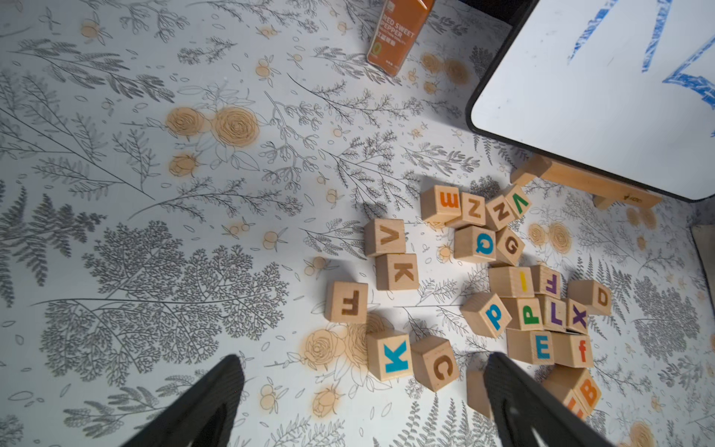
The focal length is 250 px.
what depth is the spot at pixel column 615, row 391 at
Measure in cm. approximately 30.4 centimeters
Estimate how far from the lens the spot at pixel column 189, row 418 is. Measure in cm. approximately 7.1 centimeters
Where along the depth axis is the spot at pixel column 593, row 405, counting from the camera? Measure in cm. approximately 25.3 centimeters
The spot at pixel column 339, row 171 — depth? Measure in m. approximately 0.258 meters
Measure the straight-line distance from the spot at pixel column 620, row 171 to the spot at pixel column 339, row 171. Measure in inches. approximately 12.8 inches
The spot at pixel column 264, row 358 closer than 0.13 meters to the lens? no
